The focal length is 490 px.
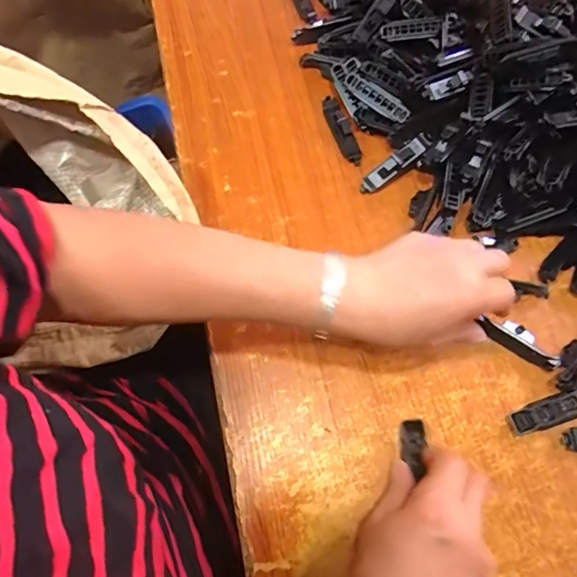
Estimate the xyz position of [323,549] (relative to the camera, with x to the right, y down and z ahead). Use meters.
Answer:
(0.027, 0.195, 0.373)

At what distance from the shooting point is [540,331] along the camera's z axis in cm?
43.6

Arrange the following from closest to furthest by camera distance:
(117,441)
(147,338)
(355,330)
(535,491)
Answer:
(117,441) < (355,330) < (535,491) < (147,338)

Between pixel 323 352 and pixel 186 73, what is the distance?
0.336m

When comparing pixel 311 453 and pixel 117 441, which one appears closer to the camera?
pixel 117 441

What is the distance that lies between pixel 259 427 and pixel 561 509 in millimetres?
245

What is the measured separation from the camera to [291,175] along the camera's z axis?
0.487 metres

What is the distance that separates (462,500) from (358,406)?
0.118 m

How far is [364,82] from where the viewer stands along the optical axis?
1.595 ft

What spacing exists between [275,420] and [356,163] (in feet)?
0.861

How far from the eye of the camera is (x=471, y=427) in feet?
1.333

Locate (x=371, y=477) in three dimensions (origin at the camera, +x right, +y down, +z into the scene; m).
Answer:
(0.066, 0.150, 0.392)

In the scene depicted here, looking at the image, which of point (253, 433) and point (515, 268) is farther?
point (515, 268)

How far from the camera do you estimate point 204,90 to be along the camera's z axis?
20.39 inches

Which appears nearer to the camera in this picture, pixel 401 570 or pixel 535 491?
pixel 401 570

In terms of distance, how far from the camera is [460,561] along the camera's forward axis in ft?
0.957

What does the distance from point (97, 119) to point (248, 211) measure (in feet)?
0.520

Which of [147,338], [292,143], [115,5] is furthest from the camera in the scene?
[115,5]

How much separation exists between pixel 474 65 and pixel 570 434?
1.137 feet

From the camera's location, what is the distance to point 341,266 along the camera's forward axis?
12.99 inches

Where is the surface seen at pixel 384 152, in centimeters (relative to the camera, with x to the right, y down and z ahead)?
(10.0, -14.1, 50.1)

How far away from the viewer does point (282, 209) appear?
0.473m

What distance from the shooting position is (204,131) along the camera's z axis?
1.638 feet
